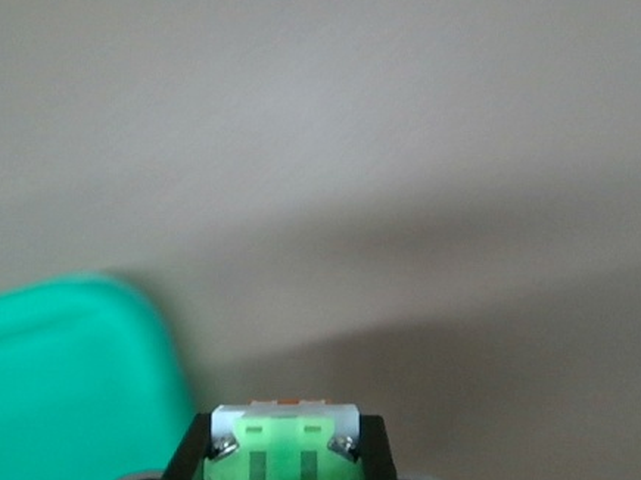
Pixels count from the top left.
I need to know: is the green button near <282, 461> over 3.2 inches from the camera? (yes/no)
Yes.
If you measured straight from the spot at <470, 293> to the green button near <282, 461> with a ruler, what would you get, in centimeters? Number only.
15.0
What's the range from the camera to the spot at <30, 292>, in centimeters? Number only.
25.4
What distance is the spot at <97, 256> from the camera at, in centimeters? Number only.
26.6
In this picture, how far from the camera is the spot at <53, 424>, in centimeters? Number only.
28.1
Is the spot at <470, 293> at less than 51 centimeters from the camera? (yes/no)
Yes.
